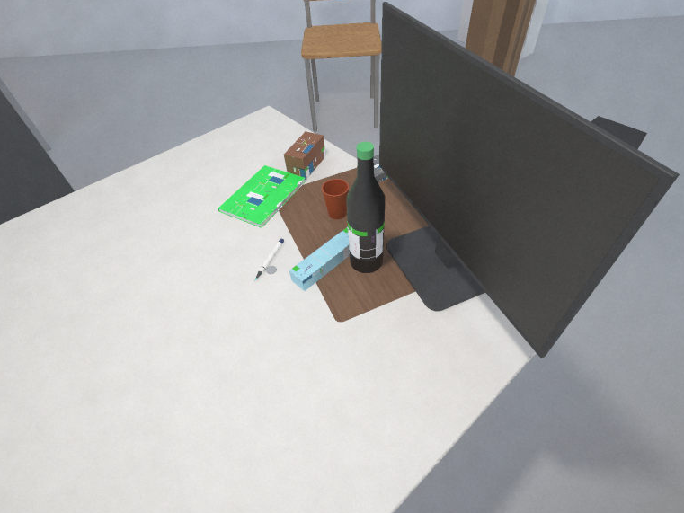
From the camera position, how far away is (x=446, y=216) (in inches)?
30.07

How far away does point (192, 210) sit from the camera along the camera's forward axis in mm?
1044

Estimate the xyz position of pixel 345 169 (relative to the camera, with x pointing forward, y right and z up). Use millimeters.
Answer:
(1128, 11, 254)

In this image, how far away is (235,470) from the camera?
617 millimetres

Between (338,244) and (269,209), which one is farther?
(269,209)

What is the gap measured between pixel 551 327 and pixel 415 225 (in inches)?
17.33

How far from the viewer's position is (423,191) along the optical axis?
2.679 ft

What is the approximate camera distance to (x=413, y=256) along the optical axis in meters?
0.880

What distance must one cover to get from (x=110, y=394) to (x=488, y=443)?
104.9 cm

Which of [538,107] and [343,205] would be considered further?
[343,205]

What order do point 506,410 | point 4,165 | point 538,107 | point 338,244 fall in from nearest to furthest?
point 538,107 → point 338,244 → point 506,410 → point 4,165

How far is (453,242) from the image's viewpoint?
2.525 feet

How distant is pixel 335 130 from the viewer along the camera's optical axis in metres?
2.415

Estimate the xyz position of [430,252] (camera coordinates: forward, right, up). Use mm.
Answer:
(884, 204, 9)

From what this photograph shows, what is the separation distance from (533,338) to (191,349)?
0.627 m

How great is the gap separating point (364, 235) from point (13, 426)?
2.368ft

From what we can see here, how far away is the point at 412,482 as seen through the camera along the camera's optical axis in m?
0.592
